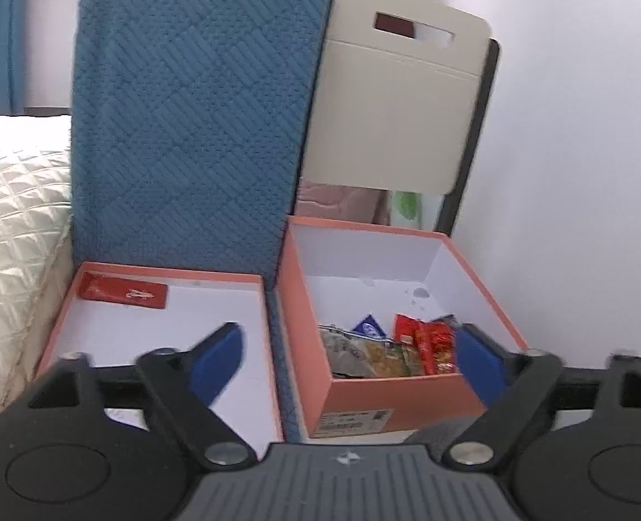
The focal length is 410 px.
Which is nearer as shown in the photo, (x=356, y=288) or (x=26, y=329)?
(x=26, y=329)

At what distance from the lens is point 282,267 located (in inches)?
26.69

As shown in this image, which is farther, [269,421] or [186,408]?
[269,421]

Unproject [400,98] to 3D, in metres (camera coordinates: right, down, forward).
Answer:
(0.128, -0.264, 0.640)

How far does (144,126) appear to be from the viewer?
0.545 meters

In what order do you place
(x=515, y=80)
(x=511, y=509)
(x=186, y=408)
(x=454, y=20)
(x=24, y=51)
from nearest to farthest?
(x=511, y=509), (x=186, y=408), (x=454, y=20), (x=515, y=80), (x=24, y=51)

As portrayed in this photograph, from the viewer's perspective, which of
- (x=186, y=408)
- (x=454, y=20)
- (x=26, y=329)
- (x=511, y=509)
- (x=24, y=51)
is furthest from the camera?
(x=24, y=51)

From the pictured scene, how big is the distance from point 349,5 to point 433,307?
54.5 cm

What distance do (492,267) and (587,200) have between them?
32.3cm

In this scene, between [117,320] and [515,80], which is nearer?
[117,320]

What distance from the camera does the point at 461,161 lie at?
2.374 feet

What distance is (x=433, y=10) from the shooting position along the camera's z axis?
567 millimetres

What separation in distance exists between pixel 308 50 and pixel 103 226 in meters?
0.417

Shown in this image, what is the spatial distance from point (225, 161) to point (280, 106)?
0.376 feet

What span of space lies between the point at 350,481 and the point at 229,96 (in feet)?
1.864

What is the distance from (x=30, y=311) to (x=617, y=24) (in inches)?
40.60

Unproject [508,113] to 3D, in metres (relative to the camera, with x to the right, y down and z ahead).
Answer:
(0.437, -0.343, 0.869)

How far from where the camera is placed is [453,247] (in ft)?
2.409

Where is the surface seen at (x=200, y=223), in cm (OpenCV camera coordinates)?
(-19.1, -5.6, 64.3)

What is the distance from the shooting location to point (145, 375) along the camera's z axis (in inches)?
3.46

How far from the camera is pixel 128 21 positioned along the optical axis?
1.505 feet

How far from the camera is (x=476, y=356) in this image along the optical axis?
11.5 centimetres

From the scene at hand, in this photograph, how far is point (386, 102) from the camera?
0.640 m
